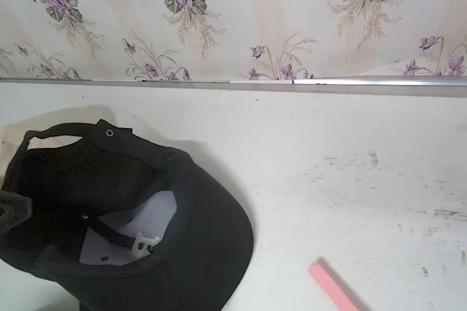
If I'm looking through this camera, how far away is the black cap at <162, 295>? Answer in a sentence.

It's about 29.4 centimeters away.

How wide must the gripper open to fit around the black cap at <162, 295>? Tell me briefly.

Just about 24.5 centimeters.

